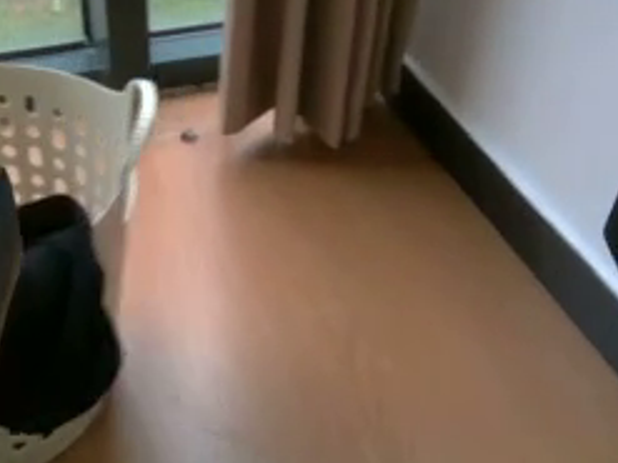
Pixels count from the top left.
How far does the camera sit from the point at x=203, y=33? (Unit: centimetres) 141 cm
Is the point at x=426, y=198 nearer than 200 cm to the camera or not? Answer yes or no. yes
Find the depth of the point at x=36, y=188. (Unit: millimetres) 933 mm
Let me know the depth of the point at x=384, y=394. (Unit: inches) 38 in
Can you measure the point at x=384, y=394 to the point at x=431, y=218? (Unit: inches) 13 in
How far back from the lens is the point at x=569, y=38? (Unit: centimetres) 101 cm
